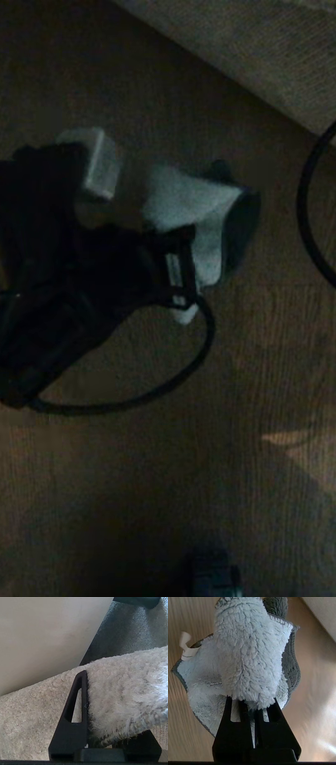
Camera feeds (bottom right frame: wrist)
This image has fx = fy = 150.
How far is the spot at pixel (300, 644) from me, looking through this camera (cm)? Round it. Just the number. 35
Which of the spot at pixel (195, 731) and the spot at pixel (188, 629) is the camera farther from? spot at pixel (195, 731)
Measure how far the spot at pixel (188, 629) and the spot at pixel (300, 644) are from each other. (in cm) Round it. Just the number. 24
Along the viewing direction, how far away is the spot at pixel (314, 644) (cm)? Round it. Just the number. 37
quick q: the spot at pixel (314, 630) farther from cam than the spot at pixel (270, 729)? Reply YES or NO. YES.
